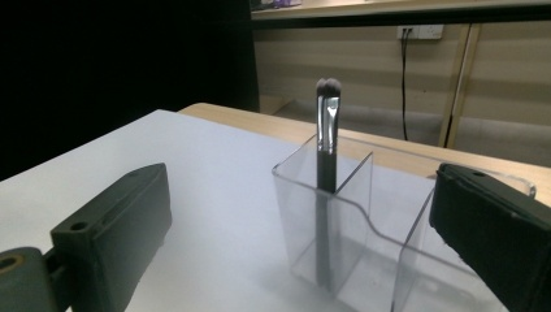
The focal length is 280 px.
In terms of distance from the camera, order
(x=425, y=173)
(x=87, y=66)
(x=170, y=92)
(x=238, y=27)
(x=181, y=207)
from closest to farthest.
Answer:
(x=425, y=173) → (x=181, y=207) → (x=87, y=66) → (x=170, y=92) → (x=238, y=27)

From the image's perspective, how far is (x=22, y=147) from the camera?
2.253 ft

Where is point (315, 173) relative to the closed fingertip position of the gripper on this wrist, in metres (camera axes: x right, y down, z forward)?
(0.022, 0.007, 0.103)

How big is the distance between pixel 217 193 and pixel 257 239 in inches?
3.59

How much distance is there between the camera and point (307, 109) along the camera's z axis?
2076 mm

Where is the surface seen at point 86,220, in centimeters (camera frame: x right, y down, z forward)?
(-4.1, 1.4, 6.0)

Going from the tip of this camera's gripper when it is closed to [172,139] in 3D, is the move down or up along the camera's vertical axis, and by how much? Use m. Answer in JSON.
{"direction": "up", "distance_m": 0.032}

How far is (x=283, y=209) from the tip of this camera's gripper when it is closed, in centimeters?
8.6

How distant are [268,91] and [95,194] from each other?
1.506 metres

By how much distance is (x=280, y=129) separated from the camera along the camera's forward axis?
19.61 inches

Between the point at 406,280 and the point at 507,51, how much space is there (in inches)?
51.12

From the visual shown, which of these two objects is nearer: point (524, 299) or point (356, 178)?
point (524, 299)

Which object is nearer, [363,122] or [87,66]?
[87,66]

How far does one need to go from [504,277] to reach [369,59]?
1412mm

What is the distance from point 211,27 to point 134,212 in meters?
1.180

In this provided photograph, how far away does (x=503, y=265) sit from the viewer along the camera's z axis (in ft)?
0.225

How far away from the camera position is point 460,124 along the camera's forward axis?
148.0cm

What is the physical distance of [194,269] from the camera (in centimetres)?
24.5

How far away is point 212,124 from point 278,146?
155mm

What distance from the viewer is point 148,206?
0.078m

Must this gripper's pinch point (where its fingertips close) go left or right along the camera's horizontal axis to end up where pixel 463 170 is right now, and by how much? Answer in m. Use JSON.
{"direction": "right", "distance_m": 0.048}

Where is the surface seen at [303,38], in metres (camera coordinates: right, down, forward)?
(0.149, -0.611, 1.473)

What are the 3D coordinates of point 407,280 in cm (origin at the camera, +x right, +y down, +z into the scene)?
(7.1, 6.7, 15.0)

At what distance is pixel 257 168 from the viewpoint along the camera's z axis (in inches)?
14.37

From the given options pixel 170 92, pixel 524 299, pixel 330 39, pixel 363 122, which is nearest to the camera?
pixel 524 299

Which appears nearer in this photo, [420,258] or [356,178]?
[420,258]

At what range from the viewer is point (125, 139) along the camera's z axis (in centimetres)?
49.4
